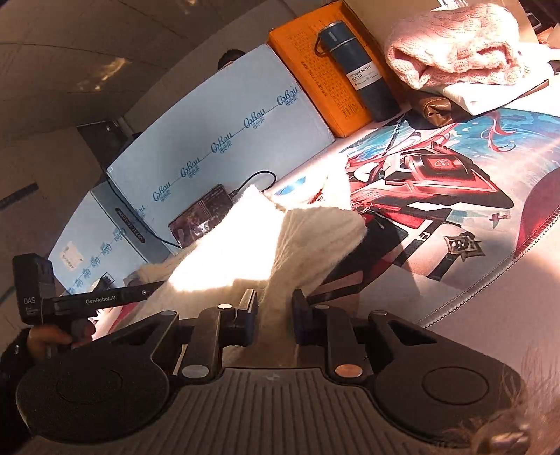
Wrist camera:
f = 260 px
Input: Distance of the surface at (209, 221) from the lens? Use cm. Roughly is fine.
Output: Around 54 cm.
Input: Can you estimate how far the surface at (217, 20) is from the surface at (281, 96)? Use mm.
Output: I'd say 3624 mm.
